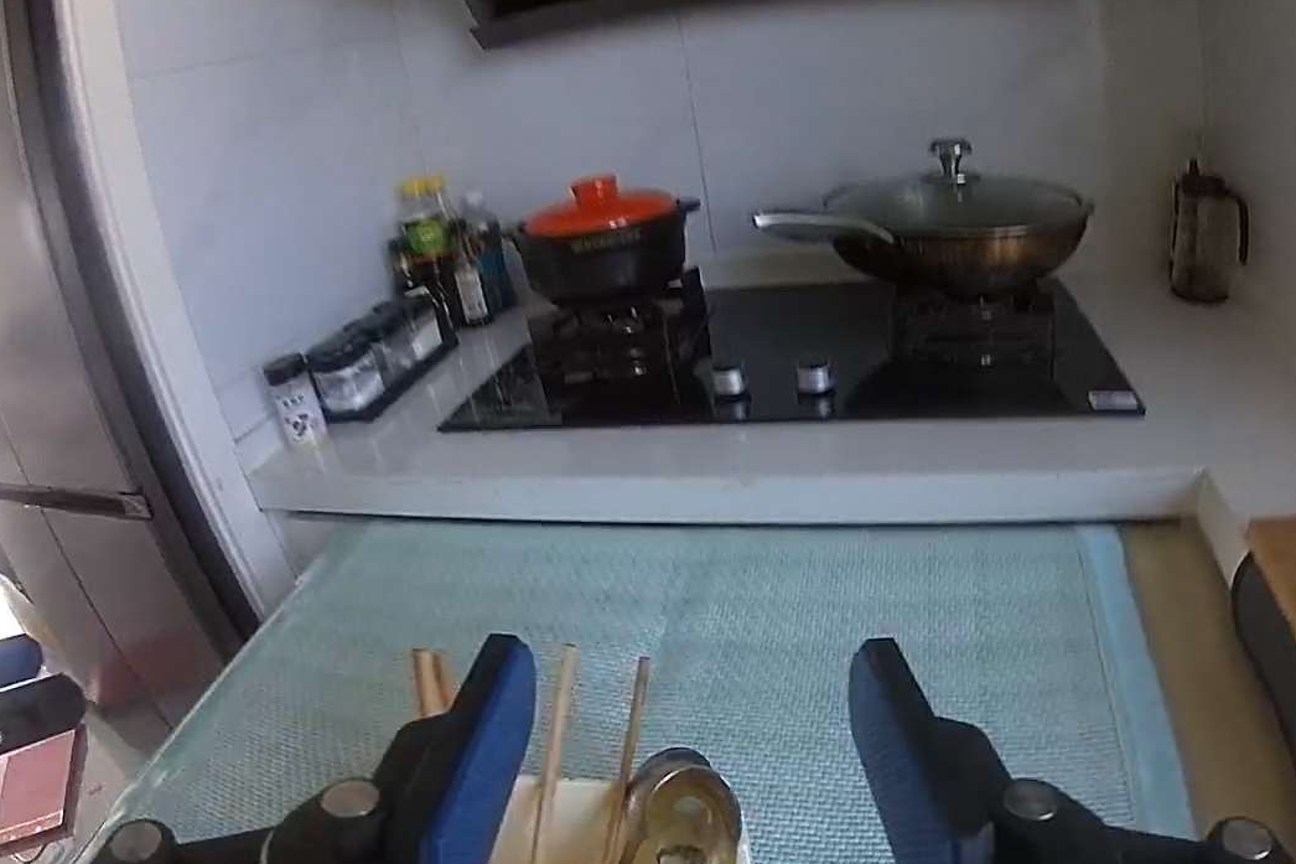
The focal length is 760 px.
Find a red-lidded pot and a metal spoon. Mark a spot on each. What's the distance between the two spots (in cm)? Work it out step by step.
Red-lidded pot: at (607, 242), depth ≈ 83.5 cm
Metal spoon: at (634, 818), depth ≈ 30.2 cm
Gap in the image plane ≈ 39.9 cm
Depth gap = 83.5 - 30.2 = 53.3 cm
Total distance = sqrt(gap in the image plane^2 + depth gap^2) = sqrt(39.9^2 + 53.3^2) = 66.6 cm
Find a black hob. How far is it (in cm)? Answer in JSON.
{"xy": [950, 343], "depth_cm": 78.5}
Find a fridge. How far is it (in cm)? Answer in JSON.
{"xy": [56, 466], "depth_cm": 87.7}
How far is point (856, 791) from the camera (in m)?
0.423
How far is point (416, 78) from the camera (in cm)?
110.3
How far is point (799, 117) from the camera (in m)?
1.024
